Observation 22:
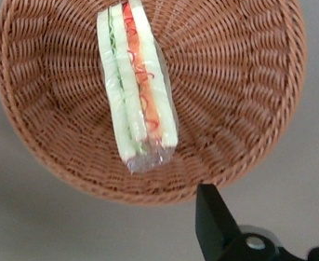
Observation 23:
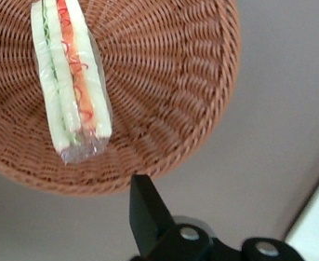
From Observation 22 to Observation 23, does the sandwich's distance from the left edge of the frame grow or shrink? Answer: shrink
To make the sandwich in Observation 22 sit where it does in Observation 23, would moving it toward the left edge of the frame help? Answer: yes
